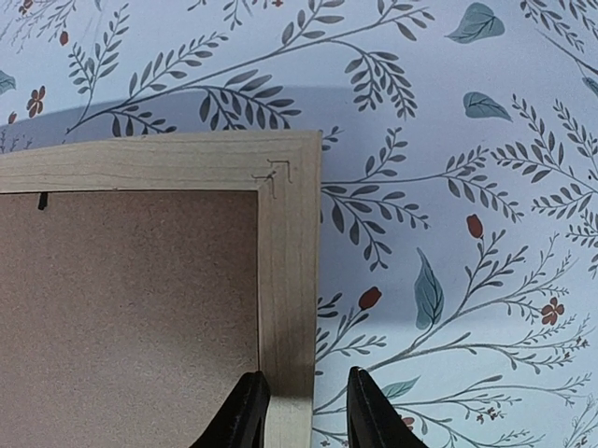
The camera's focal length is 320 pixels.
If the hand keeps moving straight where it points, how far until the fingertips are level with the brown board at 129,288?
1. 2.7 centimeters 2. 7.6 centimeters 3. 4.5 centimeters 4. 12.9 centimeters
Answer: 1. 2.7 centimeters
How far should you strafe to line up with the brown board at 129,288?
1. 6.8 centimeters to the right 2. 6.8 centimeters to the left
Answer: 2. 6.8 centimeters to the left
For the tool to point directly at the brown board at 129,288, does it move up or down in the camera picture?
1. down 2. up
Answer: 2. up
